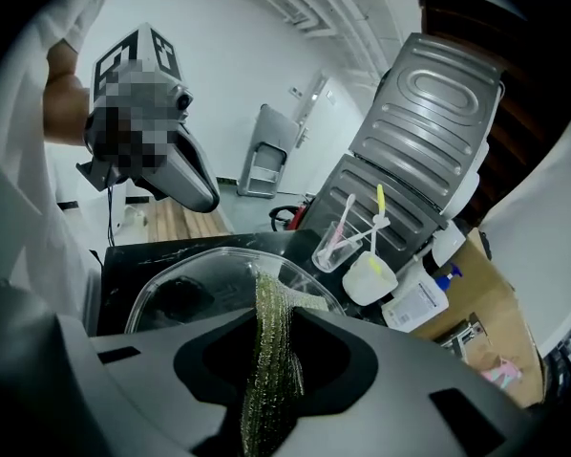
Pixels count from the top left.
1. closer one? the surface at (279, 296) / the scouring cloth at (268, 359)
the scouring cloth at (268, 359)
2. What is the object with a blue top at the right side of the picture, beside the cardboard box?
It is a white bottle with a blue pump top and a printed label.
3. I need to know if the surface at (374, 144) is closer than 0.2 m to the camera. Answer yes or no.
no
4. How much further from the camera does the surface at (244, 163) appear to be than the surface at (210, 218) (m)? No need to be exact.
0.3 m
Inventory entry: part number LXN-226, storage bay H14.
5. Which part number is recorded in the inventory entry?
The part number recorded in the entry is LXN-226.
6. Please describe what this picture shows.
A gripper in the foreground holds a greenish, glittery piece of material over a clear round dish on a dark tabletop, with toothbrushes in cups, a bottle, a cardboard box and a second handheld device nearby.
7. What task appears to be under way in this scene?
Handling a scouring cloth over a dish, possibly for cleaning.
